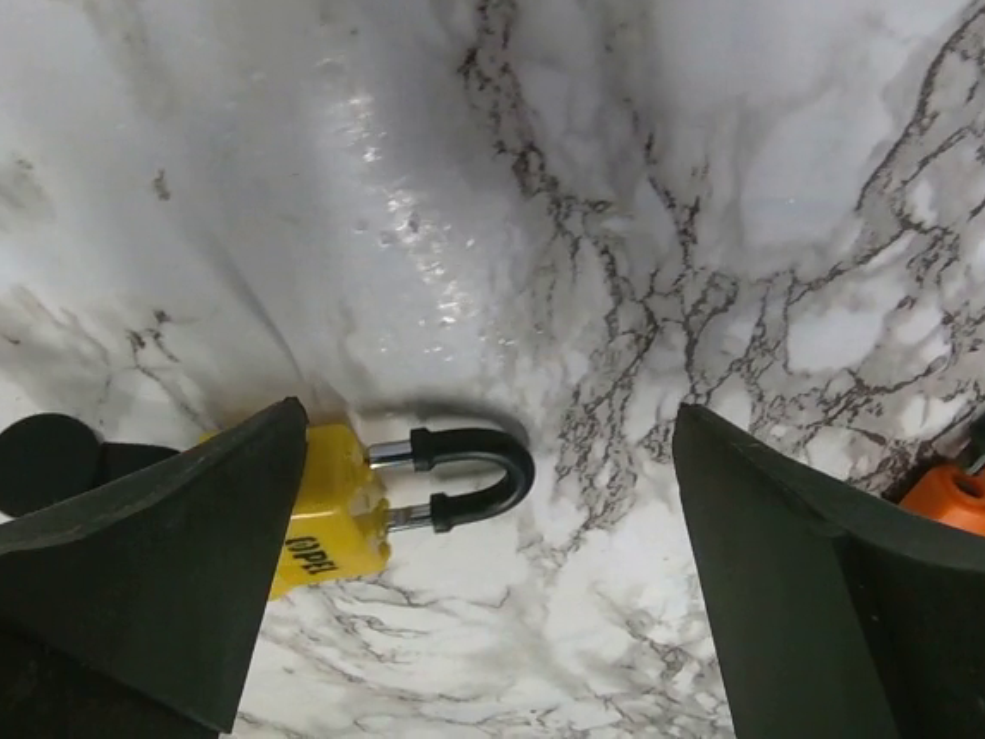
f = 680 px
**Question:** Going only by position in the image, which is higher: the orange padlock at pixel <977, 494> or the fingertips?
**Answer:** the fingertips

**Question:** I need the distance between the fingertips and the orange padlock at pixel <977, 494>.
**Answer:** 5 inches

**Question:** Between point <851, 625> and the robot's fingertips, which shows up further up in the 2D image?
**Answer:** the robot's fingertips

